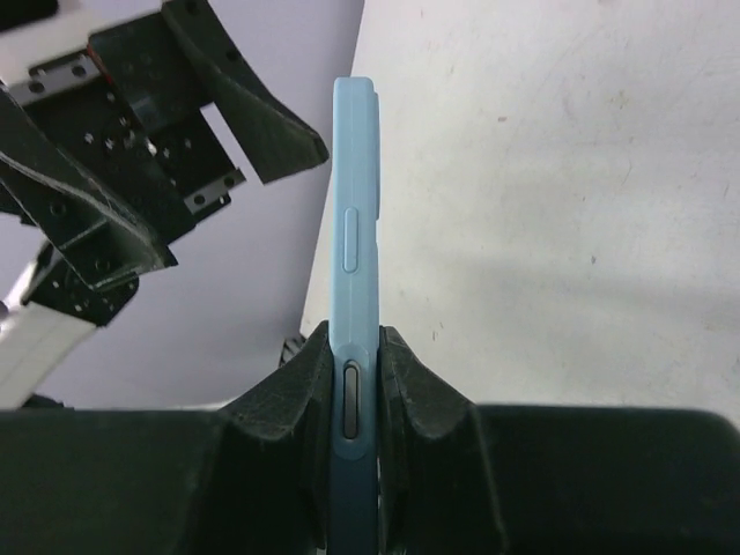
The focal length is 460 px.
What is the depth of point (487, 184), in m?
0.47
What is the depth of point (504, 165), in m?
0.45
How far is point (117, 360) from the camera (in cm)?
73.3
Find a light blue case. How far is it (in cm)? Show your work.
Location: (355, 164)
Edges: (330, 316), (378, 316)
Apparent span = 378 - 330 = 48 px
Physical span: about 1.2 cm
Depth = focal length * physical span / apparent span = 460 * 1.2 / 48 = 11.5 cm
